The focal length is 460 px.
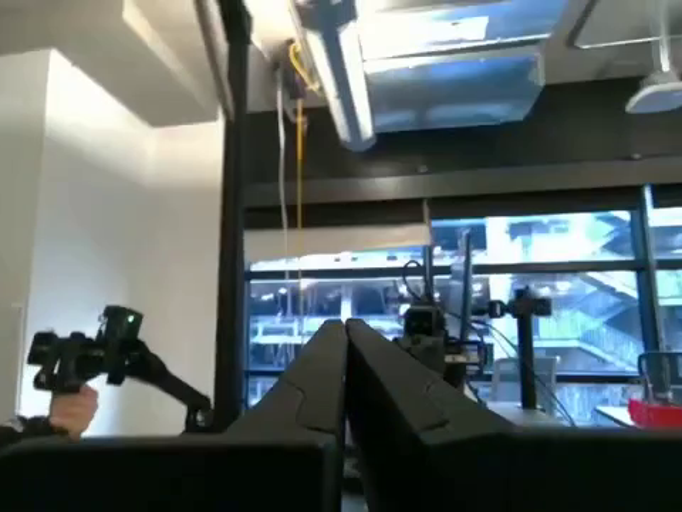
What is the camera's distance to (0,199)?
7.527ft

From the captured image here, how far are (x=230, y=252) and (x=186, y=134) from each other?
280.6cm

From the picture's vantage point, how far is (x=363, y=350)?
0.086m

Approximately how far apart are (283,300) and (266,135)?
1.291 metres

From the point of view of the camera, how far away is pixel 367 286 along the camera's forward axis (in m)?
3.518

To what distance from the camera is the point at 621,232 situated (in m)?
3.376

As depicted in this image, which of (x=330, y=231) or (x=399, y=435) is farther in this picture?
(x=330, y=231)

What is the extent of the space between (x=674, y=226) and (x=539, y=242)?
84.2cm

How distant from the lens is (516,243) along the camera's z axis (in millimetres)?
3455

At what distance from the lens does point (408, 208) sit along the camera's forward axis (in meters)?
3.524

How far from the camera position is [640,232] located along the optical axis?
3.359 meters

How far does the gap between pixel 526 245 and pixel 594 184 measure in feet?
1.913

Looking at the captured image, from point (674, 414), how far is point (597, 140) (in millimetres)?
1769

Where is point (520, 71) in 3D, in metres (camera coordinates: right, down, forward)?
(0.921, -0.953, 2.464)

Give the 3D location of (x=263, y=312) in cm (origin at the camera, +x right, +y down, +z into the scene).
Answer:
(-61.6, 44.0, 357.2)

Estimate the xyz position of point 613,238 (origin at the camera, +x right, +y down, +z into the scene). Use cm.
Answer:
(188.9, -12.4, 338.2)

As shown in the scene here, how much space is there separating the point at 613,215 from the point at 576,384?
1.207m

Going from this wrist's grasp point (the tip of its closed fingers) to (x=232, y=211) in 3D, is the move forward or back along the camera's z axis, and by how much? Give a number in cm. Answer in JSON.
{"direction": "forward", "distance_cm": 64.4}

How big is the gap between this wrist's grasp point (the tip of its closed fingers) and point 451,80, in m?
2.632

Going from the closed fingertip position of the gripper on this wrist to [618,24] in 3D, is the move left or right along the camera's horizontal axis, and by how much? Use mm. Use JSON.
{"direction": "right", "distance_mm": 1442}

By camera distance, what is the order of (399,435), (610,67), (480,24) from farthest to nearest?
(610,67)
(480,24)
(399,435)

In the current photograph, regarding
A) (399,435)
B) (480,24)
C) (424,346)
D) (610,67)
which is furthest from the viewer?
(610,67)

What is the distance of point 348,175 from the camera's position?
11.104 feet

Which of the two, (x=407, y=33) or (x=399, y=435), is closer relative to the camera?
(x=399, y=435)

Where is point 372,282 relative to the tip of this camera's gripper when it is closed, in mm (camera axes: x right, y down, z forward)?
(230, 179, 3404)

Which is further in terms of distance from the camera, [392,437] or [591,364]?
[591,364]

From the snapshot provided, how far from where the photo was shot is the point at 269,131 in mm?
3551
